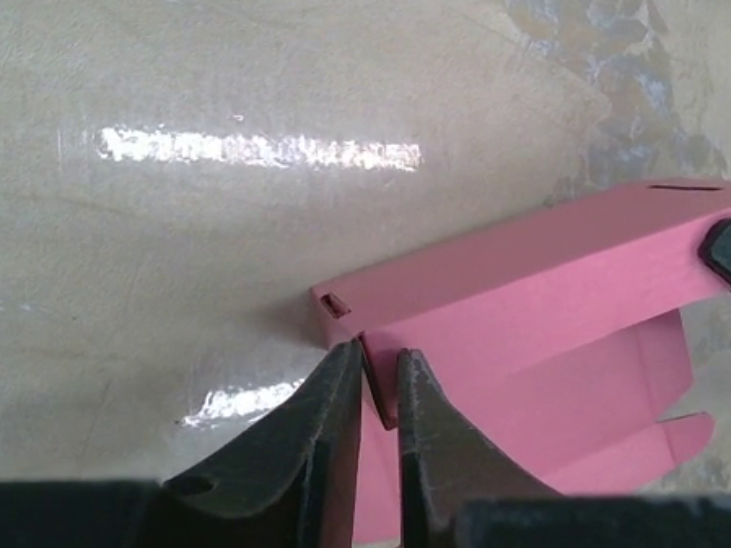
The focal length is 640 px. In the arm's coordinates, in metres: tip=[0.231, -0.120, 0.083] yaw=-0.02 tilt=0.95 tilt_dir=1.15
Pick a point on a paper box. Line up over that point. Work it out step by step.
Paper box: pixel (542, 321)
Going straight down, the gripper lands at: (375, 357)
Gap right in the image: about 0.047 m
Gap up in the image: about 0.007 m
Image right, in the arm's axes = (cos(yaw), sin(yaw)) = (cos(-0.02), sin(-0.02)) = (1.000, -0.020)
Image up, in the arm's axes = (-sin(yaw), cos(yaw)) = (0.020, 1.000)
Move = gap right * image right + gap up * image up = 0.047 * (1.000, -0.020) + 0.007 * (0.020, 1.000) = (0.047, 0.006) m
Goal = tip + move = (0.231, -0.120) + (0.047, 0.006) = (0.278, -0.114) m
Length of the move = sqrt(0.047^2 + 0.006^2) = 0.047 m
Already lined up (within 0.02 m)? 0.047 >= 0.02, so no
